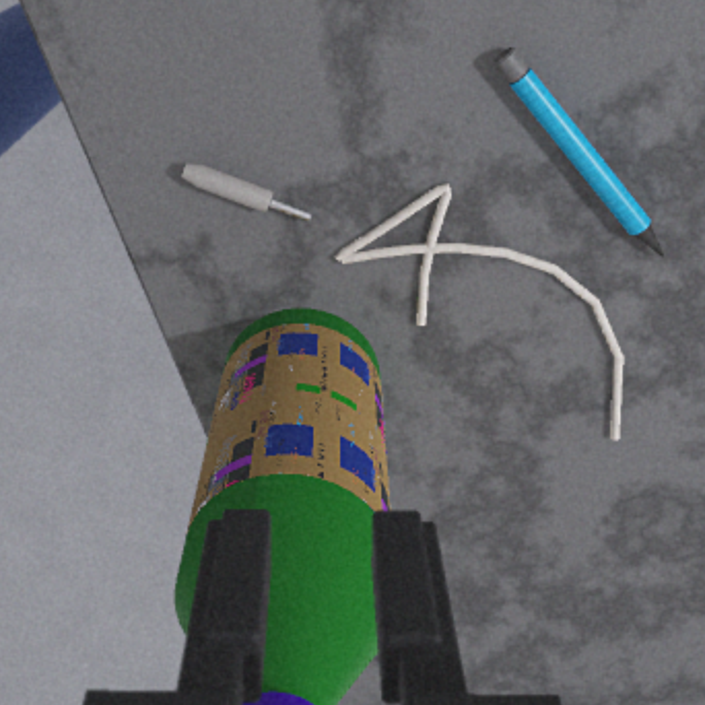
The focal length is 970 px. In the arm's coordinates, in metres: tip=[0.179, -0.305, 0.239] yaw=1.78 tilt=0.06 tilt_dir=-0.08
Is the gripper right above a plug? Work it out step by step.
Plug: pixel (238, 190)
Spot straight below the gripper: (332, 147)
Offset right in the image ~ -0.038 m
Offset up in the image ~ -0.015 m
Image right, in the arm's axes = (cos(yaw), sin(yaw)) = (cos(1.78), sin(1.78)) = (-0.208, 0.978)
Image up, in the arm's axes = (-sin(yaw), cos(yaw)) = (-0.978, -0.208)
Move = offset right * image right + offset up * image up = -0.038 * (-0.208, 0.978) + (-0.015) * (-0.978, -0.208) = (0.023, -0.034) m
Target = tip + move = (0.179, -0.305) + (0.023, -0.034) = (0.202, -0.339) m
Length of the move = sqrt(0.023**2 + (-0.034)**2) = 0.041 m
Lined up (within 0.02 m)? 0.041 >= 0.02, so no
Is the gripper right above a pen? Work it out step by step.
Pen: pixel (576, 147)
Spot straight below the gripper: (332, 147)
Offset right in the image ~ 0.094 m
Offset up in the image ~ 0.003 m
Image right, in the arm's axes = (cos(yaw), sin(yaw)) = (cos(1.78), sin(1.78)) = (-0.208, 0.978)
Image up, in the arm's axes = (-sin(yaw), cos(yaw)) = (-0.978, -0.208)
Move = offset right * image right + offset up * image up = 0.094 * (-0.208, 0.978) + 0.003 * (-0.978, -0.208) = (-0.022, 0.091) m
Target = tip + move = (0.179, -0.305) + (-0.022, 0.091) = (0.157, -0.214) m
Length of the move = sqrt((-0.022)**2 + 0.091**2) = 0.094 m
Lined up (within 0.02 m)? 0.094 >= 0.02, so no
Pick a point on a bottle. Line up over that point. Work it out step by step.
Bottle: pixel (320, 506)
Spot straight below the gripper: (332, 147)
Offset right in the image ~ -0.002 m
Offset up in the image ~ -0.073 m
Image right, in the arm's axes = (cos(yaw), sin(yaw)) = (cos(1.78), sin(1.78)) = (-0.208, 0.978)
Image up, in the arm's axes = (-sin(yaw), cos(yaw)) = (-0.978, -0.208)
Move = offset right * image right + offset up * image up = -0.002 * (-0.208, 0.978) + (-0.073) * (-0.978, -0.208) = (0.072, 0.013) m
Target = tip + move = (0.179, -0.305) + (0.072, 0.013) = (0.251, -0.292) m
Length of the move = sqrt(0.072**2 + 0.013**2) = 0.073 m
Lined up already (within 0.02 m)? 0.073 >= 0.02, so no
